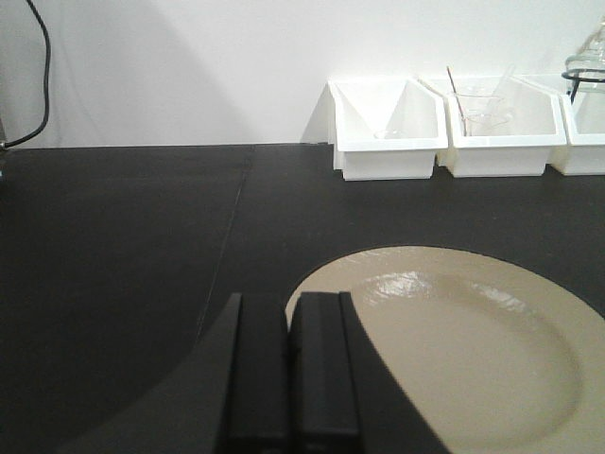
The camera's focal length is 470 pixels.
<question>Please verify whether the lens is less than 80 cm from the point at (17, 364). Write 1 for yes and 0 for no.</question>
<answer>1</answer>
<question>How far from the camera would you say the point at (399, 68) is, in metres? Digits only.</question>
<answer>0.833</answer>
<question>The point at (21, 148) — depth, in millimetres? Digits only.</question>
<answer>900</answer>
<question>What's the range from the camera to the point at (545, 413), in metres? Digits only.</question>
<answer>0.273</answer>
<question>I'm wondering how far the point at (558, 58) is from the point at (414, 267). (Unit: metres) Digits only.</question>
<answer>0.640</answer>
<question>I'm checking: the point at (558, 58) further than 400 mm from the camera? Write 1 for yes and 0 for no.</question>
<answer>1</answer>
